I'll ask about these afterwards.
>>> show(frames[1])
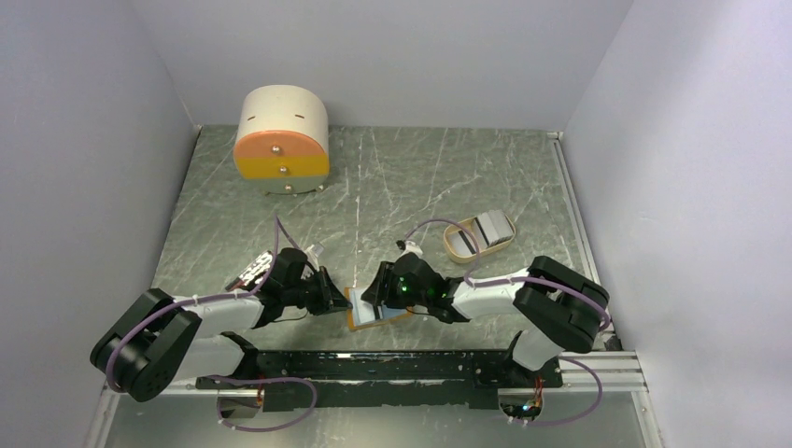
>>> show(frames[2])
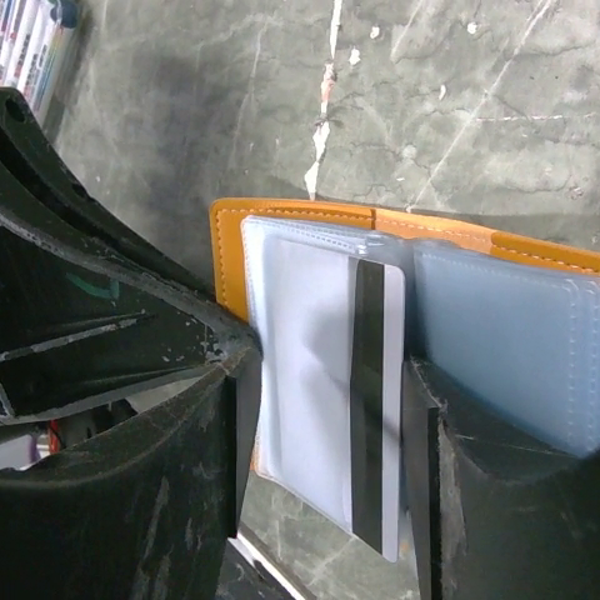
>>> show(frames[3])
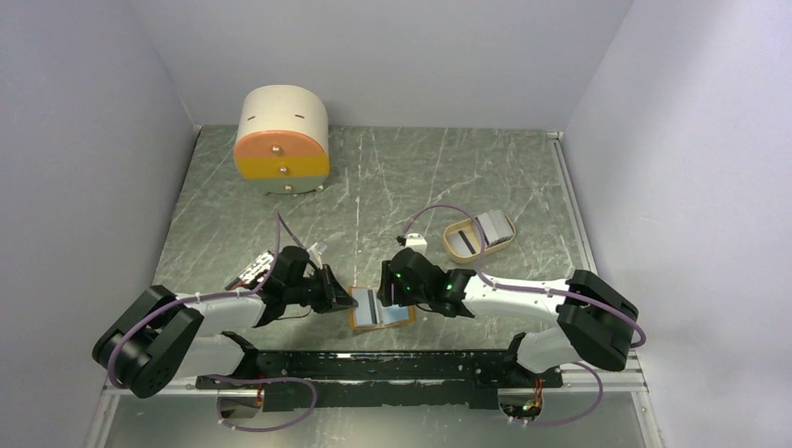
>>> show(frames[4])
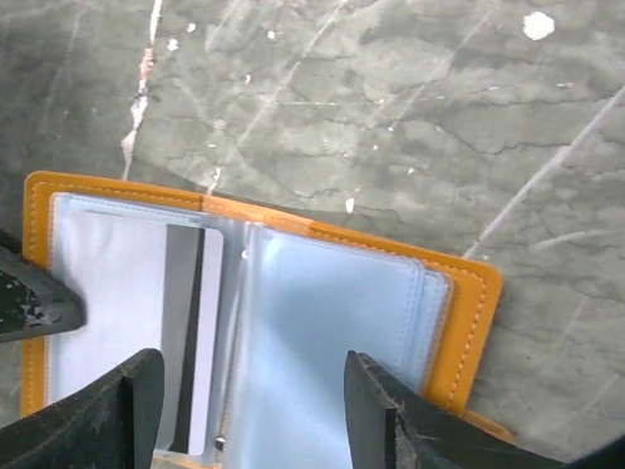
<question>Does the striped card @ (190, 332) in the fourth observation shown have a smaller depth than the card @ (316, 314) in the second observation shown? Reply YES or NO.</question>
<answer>NO</answer>
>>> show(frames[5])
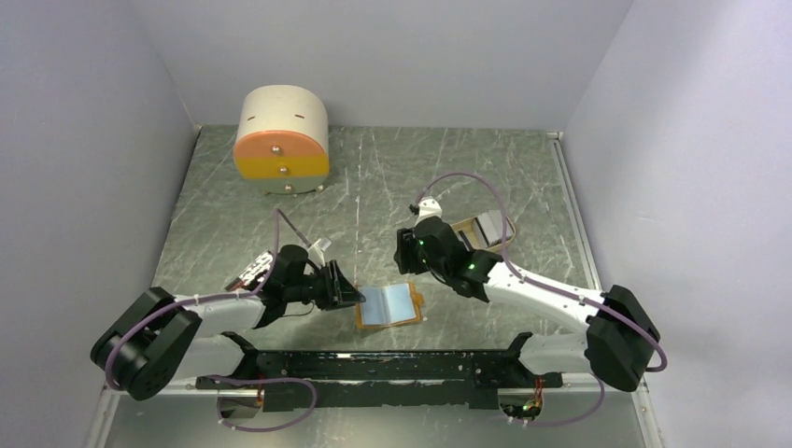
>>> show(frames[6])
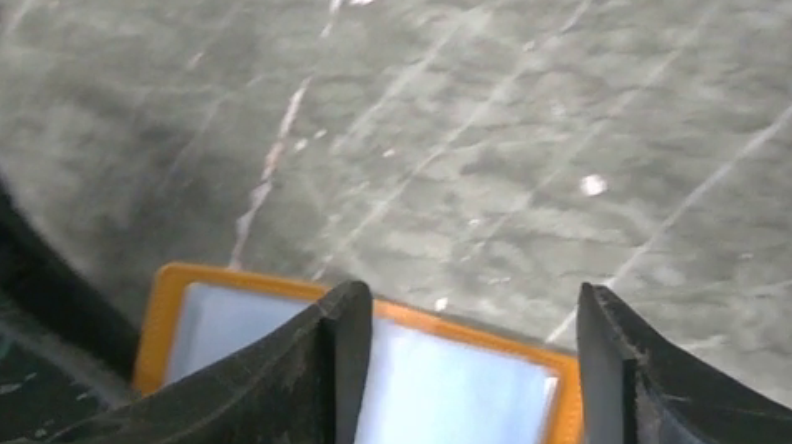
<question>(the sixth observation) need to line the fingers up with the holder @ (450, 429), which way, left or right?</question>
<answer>left</answer>
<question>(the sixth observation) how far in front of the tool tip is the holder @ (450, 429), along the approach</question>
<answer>roughly 2.0cm</answer>
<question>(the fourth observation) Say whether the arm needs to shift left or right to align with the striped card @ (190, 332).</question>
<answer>left</answer>
